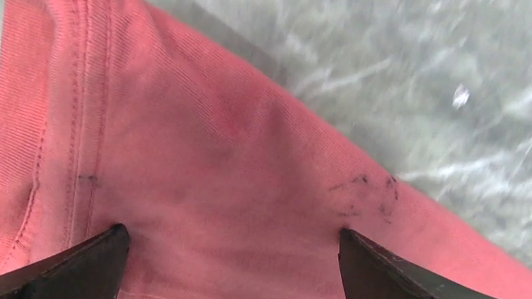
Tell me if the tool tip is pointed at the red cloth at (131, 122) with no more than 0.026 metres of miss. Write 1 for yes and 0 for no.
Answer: 0
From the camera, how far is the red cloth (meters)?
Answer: 0.128 metres
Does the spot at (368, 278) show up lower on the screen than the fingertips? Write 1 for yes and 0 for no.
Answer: 1
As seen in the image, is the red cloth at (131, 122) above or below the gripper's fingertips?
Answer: above
